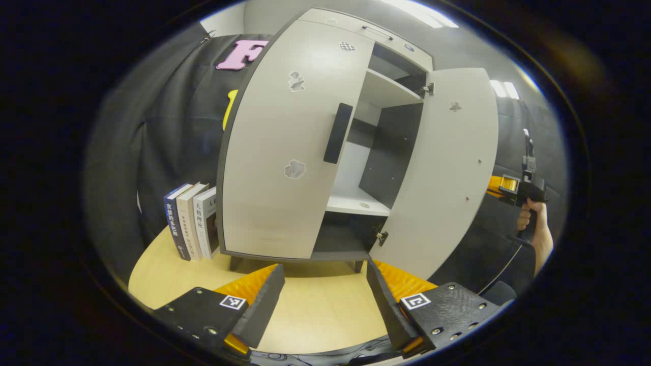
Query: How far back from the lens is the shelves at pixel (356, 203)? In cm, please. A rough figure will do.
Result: 52 cm.
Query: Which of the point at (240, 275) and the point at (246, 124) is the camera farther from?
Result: The point at (240, 275).
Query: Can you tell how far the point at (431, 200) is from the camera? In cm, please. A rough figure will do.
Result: 36 cm.
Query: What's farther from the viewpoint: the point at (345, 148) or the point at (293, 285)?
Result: The point at (345, 148).
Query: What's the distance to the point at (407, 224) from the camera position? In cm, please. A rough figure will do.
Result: 43 cm.
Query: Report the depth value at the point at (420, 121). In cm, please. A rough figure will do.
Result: 42 cm.
